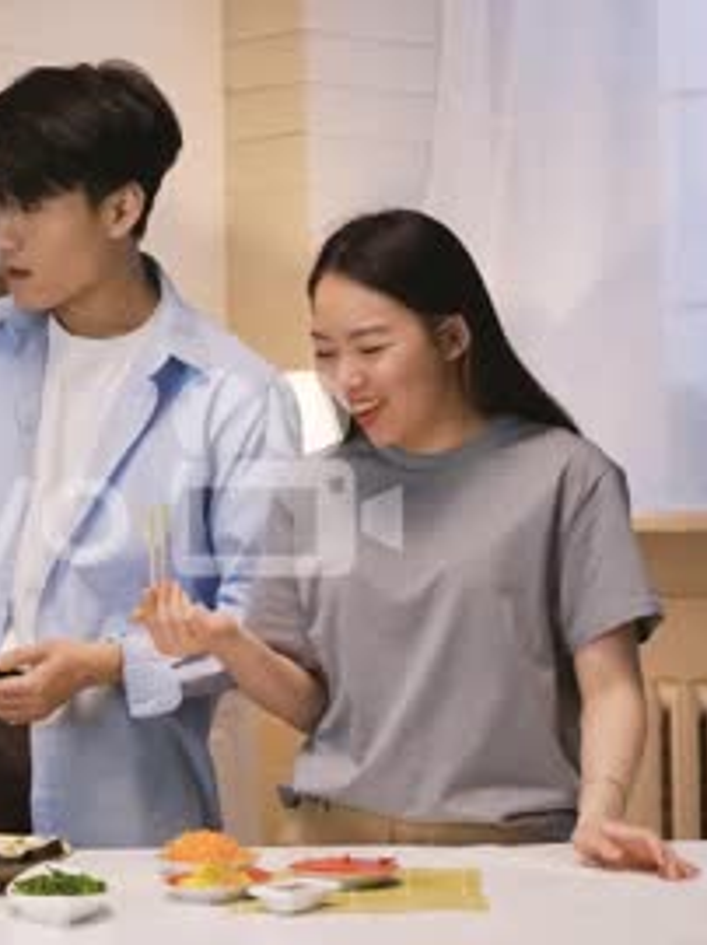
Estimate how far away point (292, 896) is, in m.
2.537
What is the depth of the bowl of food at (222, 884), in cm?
259.0
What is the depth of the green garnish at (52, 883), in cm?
253.5
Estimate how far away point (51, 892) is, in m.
2.508
